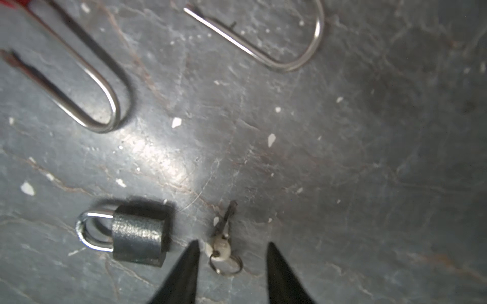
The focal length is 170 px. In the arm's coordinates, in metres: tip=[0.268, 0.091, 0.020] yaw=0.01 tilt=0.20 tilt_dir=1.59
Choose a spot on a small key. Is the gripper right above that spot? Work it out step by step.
Small key: pixel (223, 231)
Spot straight below the gripper: (231, 232)
Error right in the picture ≈ -0.005 m
Error up in the picture ≈ 0.001 m
Picture right, in the arm's axes = (cos(yaw), sin(yaw)) = (cos(0.01), sin(0.01)) = (1.000, 0.010)
Picture up, in the arm's axes = (-sin(yaw), cos(yaw)) = (-0.010, 1.000)
Move = error right × picture right + error up × picture up = -0.005 × (1.000, 0.010) + 0.001 × (-0.010, 1.000) = (-0.005, 0.001) m
Target = tip + move = (0.268, 0.091) + (-0.005, 0.001) = (0.263, 0.092) m
Length of the move = √((-0.005)² + 0.001²) = 0.005 m
Lined up (within 0.02 m)? 0.005 < 0.02, so yes
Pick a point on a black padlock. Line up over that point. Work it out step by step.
Black padlock: pixel (138, 234)
Spot straight below the gripper: (231, 232)
Error right in the picture ≈ -0.052 m
Error up in the picture ≈ 0.007 m
Picture right, in the arm's axes = (cos(yaw), sin(yaw)) = (cos(0.01), sin(0.01)) = (1.000, 0.010)
Picture up, in the arm's axes = (-sin(yaw), cos(yaw)) = (-0.010, 1.000)
Move = error right × picture right + error up × picture up = -0.052 × (1.000, 0.010) + 0.007 × (-0.010, 1.000) = (-0.052, 0.006) m
Target = tip + move = (0.268, 0.091) + (-0.052, 0.006) = (0.216, 0.097) m
Length of the move = √((-0.052)² + 0.006²) = 0.052 m
Lined up to begin with (within 0.02 m)? 0.052 ≥ 0.02, so no
